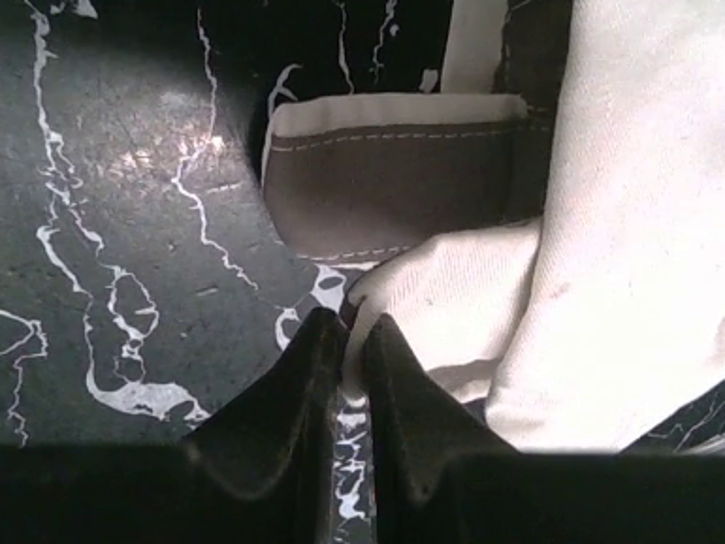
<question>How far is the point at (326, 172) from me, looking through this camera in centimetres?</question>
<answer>18 centimeters</answer>
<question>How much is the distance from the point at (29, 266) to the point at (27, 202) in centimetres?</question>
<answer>2 centimeters</answer>
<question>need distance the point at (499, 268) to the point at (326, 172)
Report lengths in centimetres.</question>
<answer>5 centimeters</answer>
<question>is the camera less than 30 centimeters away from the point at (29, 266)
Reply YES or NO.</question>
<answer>YES</answer>
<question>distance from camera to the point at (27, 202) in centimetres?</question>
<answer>17 centimeters</answer>
